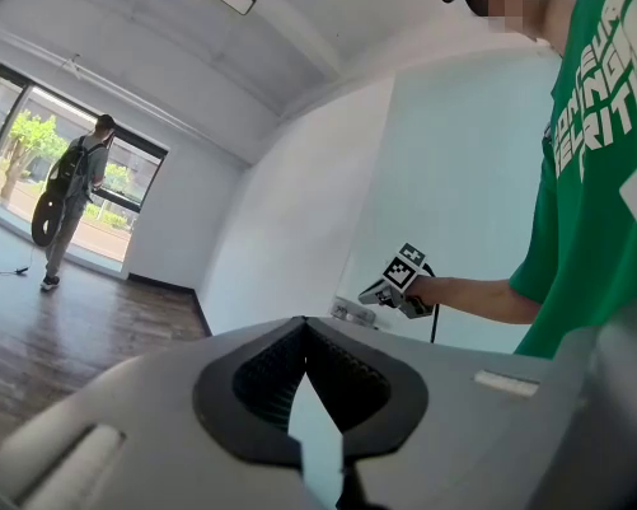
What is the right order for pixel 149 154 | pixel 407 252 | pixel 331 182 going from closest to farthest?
pixel 407 252, pixel 331 182, pixel 149 154

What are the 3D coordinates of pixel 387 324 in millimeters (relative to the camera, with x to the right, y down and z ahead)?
(247, 257, 675)

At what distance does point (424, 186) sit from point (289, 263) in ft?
2.801

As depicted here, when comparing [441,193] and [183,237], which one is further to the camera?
[183,237]

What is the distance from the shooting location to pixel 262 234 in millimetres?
1545

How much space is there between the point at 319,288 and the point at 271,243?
620 mm

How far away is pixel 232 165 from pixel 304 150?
1371 mm

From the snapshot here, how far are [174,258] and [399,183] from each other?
2.606 metres

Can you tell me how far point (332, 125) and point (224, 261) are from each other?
172.6 centimetres

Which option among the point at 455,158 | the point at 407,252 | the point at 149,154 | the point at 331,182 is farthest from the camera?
the point at 149,154

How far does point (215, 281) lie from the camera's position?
1.968 m

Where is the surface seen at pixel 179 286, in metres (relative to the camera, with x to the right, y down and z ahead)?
(-1.817, 0.475, 2.211)

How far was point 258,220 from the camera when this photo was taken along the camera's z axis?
167.7 centimetres

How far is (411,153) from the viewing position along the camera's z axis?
79.7cm

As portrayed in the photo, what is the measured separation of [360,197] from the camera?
95.8 centimetres

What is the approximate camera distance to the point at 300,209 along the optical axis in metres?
1.284

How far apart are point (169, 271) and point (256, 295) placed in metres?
1.658

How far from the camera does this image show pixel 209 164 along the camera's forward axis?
84.15 inches

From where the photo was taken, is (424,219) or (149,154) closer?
(424,219)

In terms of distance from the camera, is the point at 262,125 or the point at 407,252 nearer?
the point at 407,252

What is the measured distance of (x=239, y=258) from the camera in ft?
5.584

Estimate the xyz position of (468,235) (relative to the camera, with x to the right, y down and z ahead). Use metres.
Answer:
(0.516, -0.050, 0.571)

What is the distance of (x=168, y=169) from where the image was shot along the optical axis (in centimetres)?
184.8
